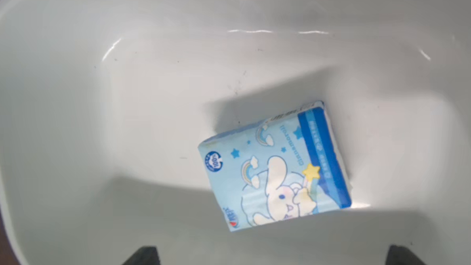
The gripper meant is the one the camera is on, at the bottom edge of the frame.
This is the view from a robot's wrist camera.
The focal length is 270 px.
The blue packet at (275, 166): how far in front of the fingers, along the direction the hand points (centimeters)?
4.9 cm
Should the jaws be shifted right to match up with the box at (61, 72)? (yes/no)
no
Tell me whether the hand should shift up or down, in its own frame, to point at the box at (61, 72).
up
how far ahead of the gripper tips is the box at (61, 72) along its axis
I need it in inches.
3.9 in
